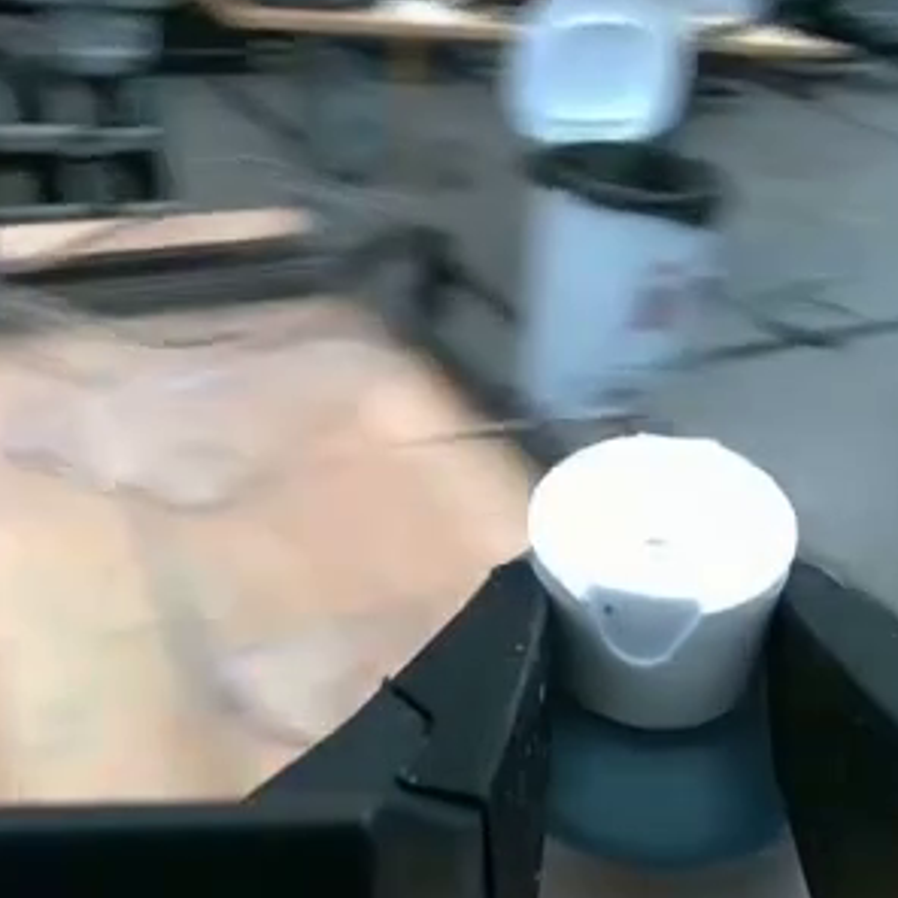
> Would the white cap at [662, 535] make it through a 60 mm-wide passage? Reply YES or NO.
YES
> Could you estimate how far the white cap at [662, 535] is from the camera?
~0.10 m
